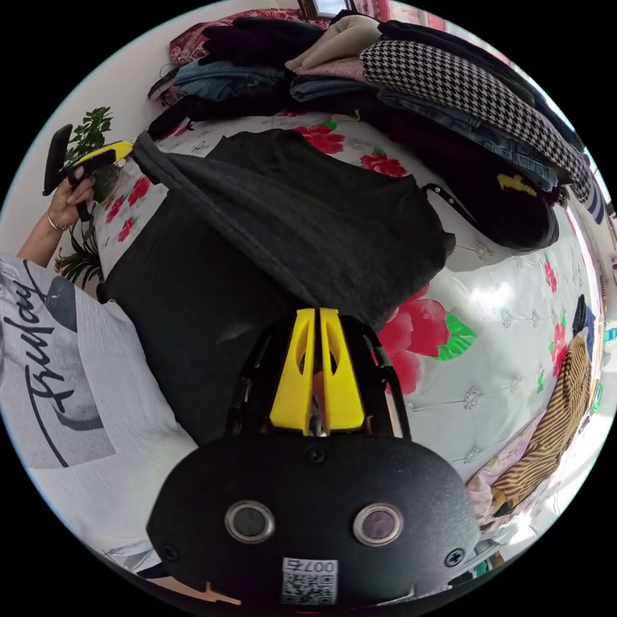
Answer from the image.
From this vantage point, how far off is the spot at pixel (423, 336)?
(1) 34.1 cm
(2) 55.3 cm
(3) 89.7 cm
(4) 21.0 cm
4
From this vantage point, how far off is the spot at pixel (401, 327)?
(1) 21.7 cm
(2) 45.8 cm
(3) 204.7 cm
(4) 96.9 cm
1
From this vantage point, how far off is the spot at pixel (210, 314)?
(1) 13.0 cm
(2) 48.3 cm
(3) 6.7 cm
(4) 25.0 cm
4
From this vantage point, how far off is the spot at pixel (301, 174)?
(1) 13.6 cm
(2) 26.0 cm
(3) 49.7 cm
2
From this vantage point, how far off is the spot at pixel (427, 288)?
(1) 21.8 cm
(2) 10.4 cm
1
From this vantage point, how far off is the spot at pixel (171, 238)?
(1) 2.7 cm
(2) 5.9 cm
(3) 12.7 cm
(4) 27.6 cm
4
